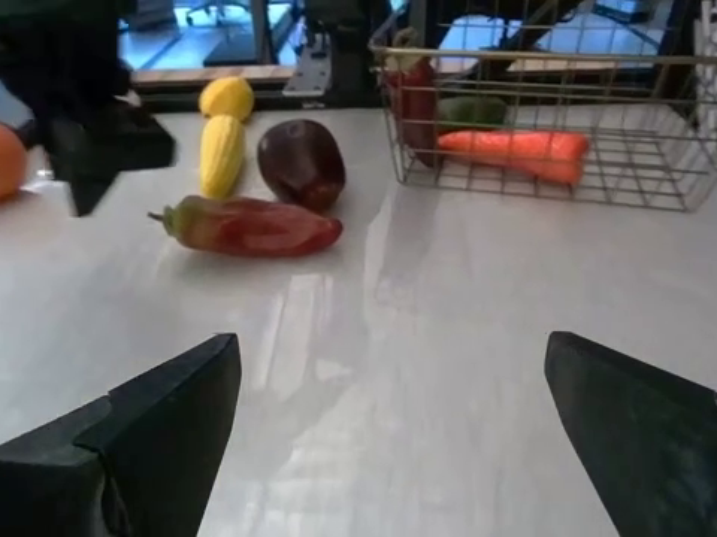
### If x were measured rightward from the left edge, which of the dark red pepper at (239, 225) and the image centre would have the higher x, the object or the centre?
the centre

### To look directly at the carrot, should a person sharing the camera's viewpoint turn right or left?
right

### If we keep only the pixel columns to the left of the carrot's center, is the dark red pepper at (239, 225)'s center kept?
yes

